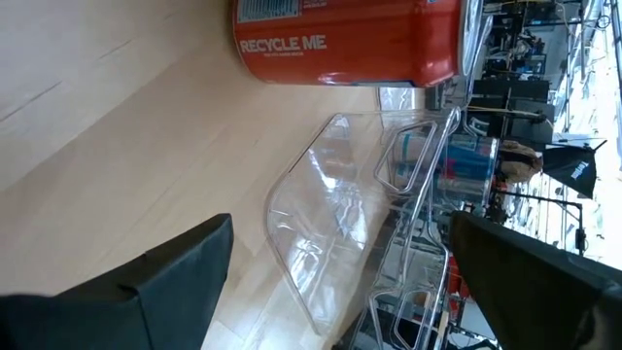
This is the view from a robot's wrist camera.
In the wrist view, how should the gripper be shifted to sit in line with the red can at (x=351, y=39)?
12 mm right, then 64 mm up
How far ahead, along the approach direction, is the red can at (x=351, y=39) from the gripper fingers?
about 73 mm
